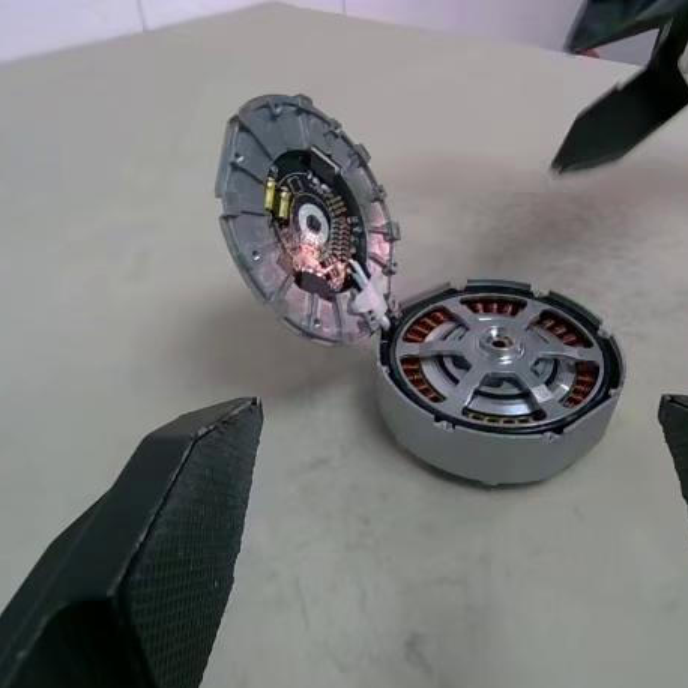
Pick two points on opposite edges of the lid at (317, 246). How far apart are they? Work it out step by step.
Actual span ≈ 7.7 cm
Edges: (256, 98), (356, 339)
Apparent span = √((356 - 256)² + (339 - 98)²) = 261 px
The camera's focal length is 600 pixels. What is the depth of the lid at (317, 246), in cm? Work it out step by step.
Depth = focal length × actual span / apparent span = 600 × 7.7 / 261 = 17.7 cm
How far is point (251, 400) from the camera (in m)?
0.098
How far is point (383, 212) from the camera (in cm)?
21.3
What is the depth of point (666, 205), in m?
0.330
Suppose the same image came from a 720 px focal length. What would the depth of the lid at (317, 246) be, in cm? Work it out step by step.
Depth = focal length × actual span / apparent span = 720 × 7.7 / 261 = 21.2 cm
